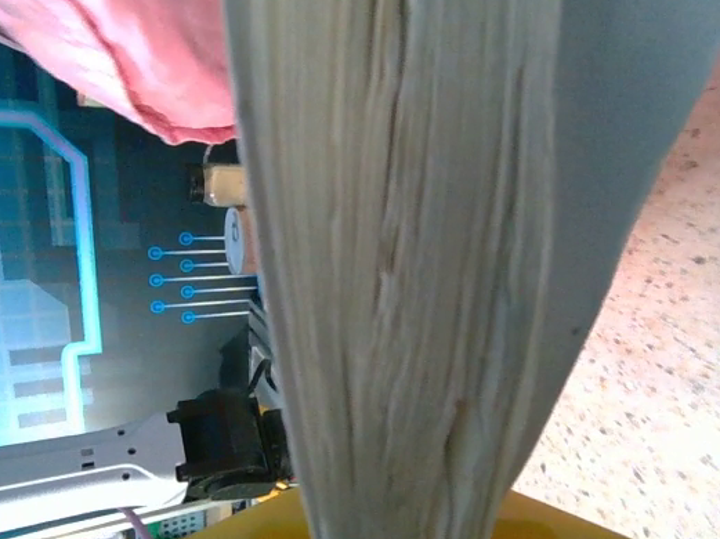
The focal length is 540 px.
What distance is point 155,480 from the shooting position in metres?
0.407

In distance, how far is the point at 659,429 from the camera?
0.704 feet

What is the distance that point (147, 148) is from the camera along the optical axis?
69.3 cm

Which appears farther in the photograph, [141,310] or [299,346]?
[141,310]

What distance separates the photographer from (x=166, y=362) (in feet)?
2.502

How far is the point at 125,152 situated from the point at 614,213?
0.711 meters

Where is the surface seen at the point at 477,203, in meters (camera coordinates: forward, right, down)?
(0.054, 0.012, -0.007)

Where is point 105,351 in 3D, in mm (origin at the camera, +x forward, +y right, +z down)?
(722, -332, 108)

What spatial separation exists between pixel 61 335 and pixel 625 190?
2.476 feet

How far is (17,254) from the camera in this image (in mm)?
656

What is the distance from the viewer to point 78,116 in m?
0.656

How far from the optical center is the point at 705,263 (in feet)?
0.644

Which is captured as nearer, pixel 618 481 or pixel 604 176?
pixel 604 176

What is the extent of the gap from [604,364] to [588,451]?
45 millimetres

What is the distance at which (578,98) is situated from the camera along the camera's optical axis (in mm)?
57

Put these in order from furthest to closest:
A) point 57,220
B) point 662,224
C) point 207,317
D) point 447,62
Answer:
point 207,317 → point 57,220 → point 662,224 → point 447,62

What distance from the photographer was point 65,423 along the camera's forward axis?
719mm

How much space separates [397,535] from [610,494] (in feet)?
0.738

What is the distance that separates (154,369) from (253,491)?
1.181 ft

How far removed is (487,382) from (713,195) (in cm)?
18.4

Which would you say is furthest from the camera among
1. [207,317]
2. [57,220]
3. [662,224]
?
[207,317]

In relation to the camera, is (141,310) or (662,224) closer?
(662,224)

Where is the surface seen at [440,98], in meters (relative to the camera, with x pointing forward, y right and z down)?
(0.052, 0.008, -0.016)
